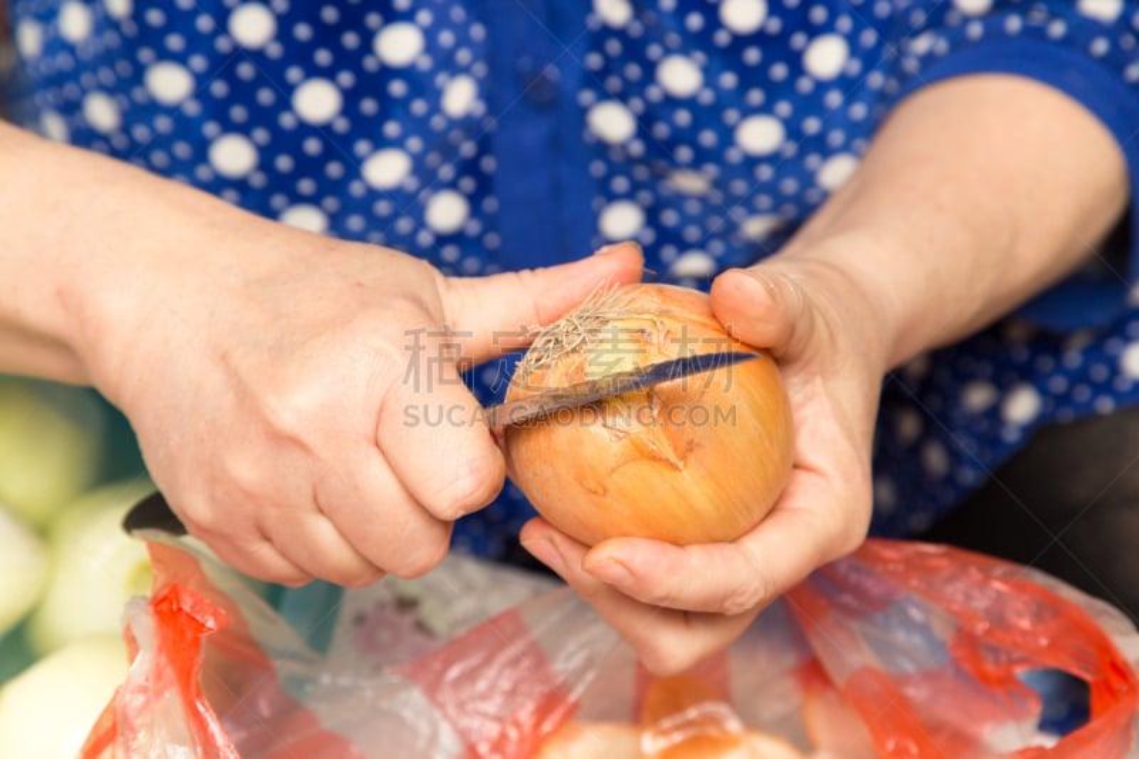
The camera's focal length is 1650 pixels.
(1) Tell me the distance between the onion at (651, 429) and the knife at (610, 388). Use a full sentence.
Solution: Measured in 3D, the distance from the onion at (651, 429) to the knife at (610, 388) is 2.2 cm.
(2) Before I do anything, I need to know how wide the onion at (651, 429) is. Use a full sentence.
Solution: To grasp the onion at (651, 429), the gripper must open about 8.6 cm.
